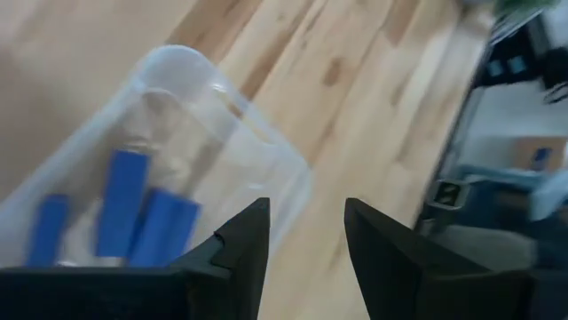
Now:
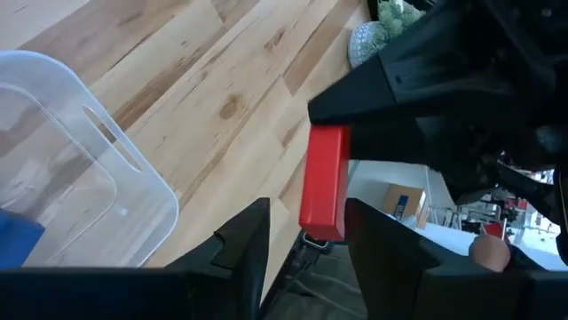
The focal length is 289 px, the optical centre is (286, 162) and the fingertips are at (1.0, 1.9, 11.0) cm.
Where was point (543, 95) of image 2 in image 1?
out of view
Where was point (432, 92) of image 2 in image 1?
out of view
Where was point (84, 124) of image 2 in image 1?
[216, 107]
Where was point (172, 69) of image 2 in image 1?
[275, 45]
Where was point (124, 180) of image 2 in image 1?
[256, 156]
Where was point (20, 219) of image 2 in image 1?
[183, 199]
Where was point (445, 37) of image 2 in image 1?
out of view
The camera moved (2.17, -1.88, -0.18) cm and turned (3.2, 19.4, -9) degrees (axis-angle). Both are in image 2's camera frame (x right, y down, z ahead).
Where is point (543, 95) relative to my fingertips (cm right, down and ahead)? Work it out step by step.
In image 1: out of view, so can't triangulate
Depth ≈ 10.5 cm
Right of the camera ≈ 9.5 cm
Down from the camera ≈ -2.5 cm
Offset = (right, down, depth) - fingertips = (9.5, -2.5, 10.5) - (1.0, 1.9, 11.0) = (8.5, -4.4, -0.5) cm
If I closed now, would that point be between the fingertips? no
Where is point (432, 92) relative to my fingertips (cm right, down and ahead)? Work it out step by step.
In image 1: out of view, so can't triangulate
Depth ≈ 11.4 cm
Right of the camera = (x - centre x) * depth / focal length = (432 - 286) * 11.4 / 289 = 5.8 cm
Down from the camera = (y - centre y) * depth / focal length = (92 - 162) * 11.4 / 289 = -2.8 cm
Offset = (right, down, depth) - fingertips = (5.8, -2.8, 11.4) - (1.0, 1.9, 11.0) = (4.8, -4.7, 0.4) cm
If I closed now, would that point be between the fingertips? no
